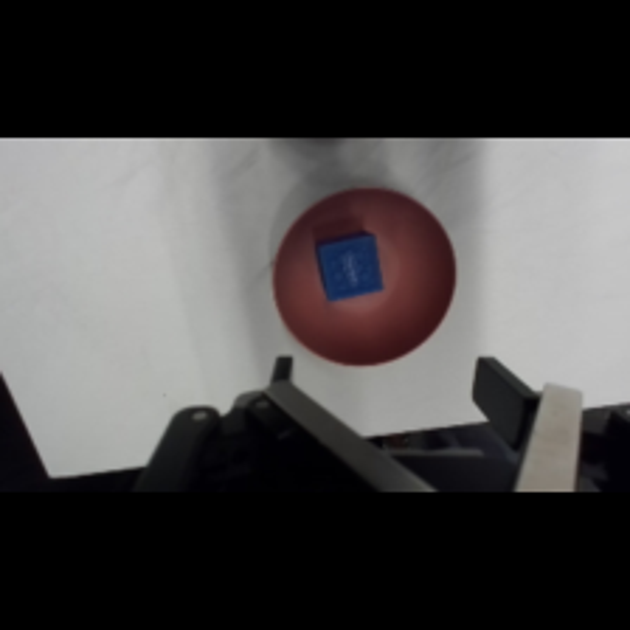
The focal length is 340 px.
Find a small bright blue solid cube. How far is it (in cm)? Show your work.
Pixel: (350, 265)
Edge pixels: (343, 236), (357, 297)
Size in the image = √((357 - 343)² + (297 - 236)²) = 63 px
True size ≈ 6.4 cm
Depth = focal length · true size / size in the image = 340 · 6.4 / 63 = 34.5 cm
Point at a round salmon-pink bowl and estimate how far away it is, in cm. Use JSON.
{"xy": [412, 313], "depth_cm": 36.7}
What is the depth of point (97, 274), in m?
0.381
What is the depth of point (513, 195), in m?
0.354
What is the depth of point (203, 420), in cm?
9.9
